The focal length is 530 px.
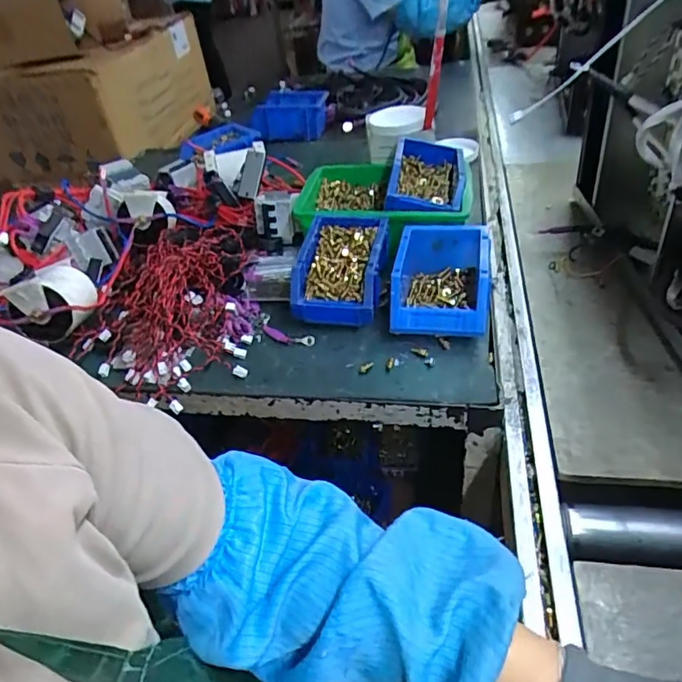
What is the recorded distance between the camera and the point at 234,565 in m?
0.282

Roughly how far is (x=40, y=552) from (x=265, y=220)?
0.664 metres

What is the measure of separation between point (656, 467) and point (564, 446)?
3.19 inches

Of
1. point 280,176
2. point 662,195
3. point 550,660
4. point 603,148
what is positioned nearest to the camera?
point 550,660

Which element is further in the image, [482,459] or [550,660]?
[482,459]

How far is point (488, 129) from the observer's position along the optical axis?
1176mm

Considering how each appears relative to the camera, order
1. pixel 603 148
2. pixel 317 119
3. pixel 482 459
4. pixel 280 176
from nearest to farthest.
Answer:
1. pixel 482 459
2. pixel 603 148
3. pixel 280 176
4. pixel 317 119

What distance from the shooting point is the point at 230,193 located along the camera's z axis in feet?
2.845

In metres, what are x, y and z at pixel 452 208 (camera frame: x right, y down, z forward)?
(0.150, -0.178, 0.708)

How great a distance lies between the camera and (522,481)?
49.1 centimetres

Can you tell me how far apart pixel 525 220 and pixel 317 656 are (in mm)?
797

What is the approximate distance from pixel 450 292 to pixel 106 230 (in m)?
0.520

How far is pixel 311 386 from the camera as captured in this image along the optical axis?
580mm

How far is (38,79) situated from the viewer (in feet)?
3.718

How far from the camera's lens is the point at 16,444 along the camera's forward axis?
0.196 m

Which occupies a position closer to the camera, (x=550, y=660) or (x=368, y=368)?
(x=550, y=660)

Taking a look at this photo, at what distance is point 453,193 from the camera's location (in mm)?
807

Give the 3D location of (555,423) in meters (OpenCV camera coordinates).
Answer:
(0.214, 0.082, 0.524)

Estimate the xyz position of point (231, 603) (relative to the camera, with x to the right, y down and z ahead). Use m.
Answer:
(-0.059, 0.141, 0.282)

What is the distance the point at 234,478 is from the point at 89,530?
0.105 meters

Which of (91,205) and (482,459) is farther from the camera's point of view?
(91,205)

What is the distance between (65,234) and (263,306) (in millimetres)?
365

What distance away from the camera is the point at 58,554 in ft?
0.638
